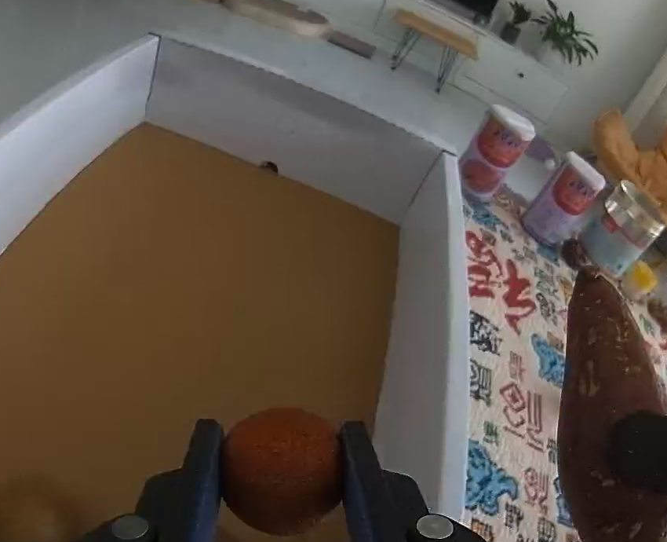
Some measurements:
I'd like to know which is nearer the camera: point (355, 206) or point (338, 371).
A: point (355, 206)
B: point (338, 371)
B: point (338, 371)
I'd like to know which is nearer the camera: point (258, 191) or point (231, 481).
A: point (231, 481)
B: point (258, 191)
A: point (231, 481)
I'd like to know which is nearer the camera: point (649, 83) or point (136, 22).
A: point (649, 83)
B: point (136, 22)
B: point (136, 22)
Range to point (42, 64)?
A: 148 cm
B: 70 cm
C: 33 cm
A: 148 cm
Between point (136, 22) and point (649, 83), what's the distance?
A: 286 cm
B: 624 cm
C: 131 cm
A: 286 cm
How far are point (258, 191) and point (355, 206) from each other?
A: 19 cm
B: 10 cm
B: 10 cm
Distance between point (42, 64) and point (338, 371) please
A: 179 cm
B: 290 cm
A: 179 cm
